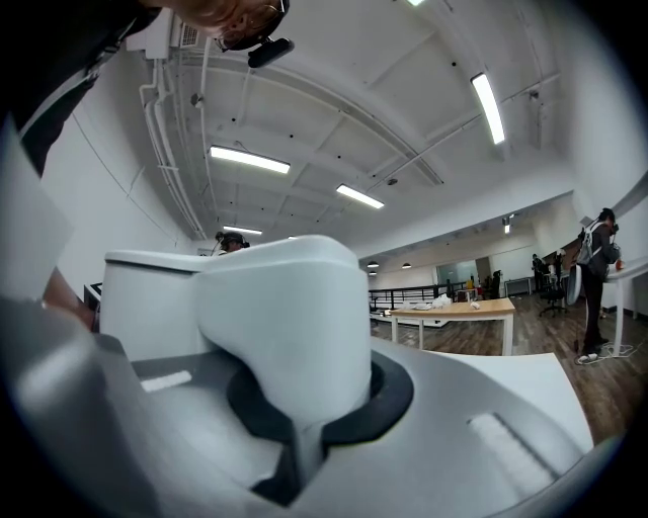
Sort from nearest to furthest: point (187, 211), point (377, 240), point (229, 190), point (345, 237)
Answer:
point (187, 211), point (229, 190), point (377, 240), point (345, 237)

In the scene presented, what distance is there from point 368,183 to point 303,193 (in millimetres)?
1663

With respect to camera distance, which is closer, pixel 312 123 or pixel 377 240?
pixel 312 123

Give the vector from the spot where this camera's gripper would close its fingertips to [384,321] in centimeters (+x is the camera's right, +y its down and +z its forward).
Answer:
(166.1, 185.0, 401.8)

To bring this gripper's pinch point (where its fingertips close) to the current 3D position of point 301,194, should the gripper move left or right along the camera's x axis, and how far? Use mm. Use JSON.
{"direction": "left", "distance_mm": 690}

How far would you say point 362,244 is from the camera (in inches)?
196.01

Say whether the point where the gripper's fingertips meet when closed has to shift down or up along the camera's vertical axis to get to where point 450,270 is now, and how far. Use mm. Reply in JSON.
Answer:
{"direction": "down", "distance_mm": 571}

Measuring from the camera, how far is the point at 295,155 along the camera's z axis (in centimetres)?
258.4

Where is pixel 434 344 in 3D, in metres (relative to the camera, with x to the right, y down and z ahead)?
(1.666, 1.374, 1.893)

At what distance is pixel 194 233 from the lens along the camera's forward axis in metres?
4.134

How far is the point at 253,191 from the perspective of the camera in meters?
3.690

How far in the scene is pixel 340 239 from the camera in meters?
5.988

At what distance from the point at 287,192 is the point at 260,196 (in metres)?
0.832

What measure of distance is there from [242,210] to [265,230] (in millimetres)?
1256

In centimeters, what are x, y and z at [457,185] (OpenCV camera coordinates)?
(283.0, -154.9, 257.0)

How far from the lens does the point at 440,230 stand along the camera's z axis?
2.915m

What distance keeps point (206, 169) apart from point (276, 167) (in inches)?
87.24

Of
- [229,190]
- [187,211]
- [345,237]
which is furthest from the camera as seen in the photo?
[345,237]

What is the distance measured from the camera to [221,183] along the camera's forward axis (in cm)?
319.7

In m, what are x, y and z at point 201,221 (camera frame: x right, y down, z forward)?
(-4.354, -1.224, 4.350)

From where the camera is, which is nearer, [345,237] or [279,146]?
[279,146]

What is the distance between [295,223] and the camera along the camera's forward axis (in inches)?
219.91

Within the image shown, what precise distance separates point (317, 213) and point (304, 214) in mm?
459

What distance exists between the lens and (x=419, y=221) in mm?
3367

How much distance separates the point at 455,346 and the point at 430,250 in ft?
15.653

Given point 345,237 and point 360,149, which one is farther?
point 345,237

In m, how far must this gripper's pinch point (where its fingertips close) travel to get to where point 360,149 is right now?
3.134
